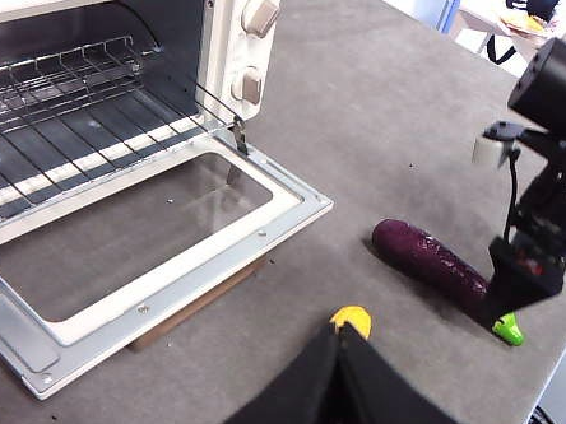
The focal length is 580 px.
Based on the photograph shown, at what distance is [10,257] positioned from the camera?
0.495 meters

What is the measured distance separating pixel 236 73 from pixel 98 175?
6.45 inches

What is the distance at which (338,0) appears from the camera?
1003 millimetres

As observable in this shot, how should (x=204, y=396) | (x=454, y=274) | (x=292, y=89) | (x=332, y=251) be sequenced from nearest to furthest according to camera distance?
(x=204, y=396)
(x=454, y=274)
(x=332, y=251)
(x=292, y=89)

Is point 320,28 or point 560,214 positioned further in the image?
point 320,28

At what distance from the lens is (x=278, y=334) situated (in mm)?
481

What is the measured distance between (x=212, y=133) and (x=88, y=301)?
207mm

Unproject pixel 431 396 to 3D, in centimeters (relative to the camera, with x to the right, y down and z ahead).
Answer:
(12.2, 15.2, 46.4)

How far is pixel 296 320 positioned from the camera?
19.47 inches

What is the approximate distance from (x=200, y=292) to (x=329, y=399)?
1.120 ft

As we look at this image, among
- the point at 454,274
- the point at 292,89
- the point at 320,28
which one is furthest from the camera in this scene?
the point at 320,28

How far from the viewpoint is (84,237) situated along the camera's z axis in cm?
52.2

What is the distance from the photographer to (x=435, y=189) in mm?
670

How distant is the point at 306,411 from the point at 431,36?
0.980m

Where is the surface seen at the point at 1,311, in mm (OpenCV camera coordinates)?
(-183, 65, 399)

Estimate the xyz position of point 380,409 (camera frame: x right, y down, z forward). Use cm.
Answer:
(1.5, 3.1, 8.8)

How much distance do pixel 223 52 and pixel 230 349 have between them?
272mm

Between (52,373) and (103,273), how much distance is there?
13.5 centimetres

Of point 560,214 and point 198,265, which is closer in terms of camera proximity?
point 560,214

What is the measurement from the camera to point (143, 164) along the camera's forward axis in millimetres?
553

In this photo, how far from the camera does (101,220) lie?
0.539 meters

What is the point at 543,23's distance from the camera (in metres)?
1.953

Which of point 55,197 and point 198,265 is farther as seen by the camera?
point 55,197
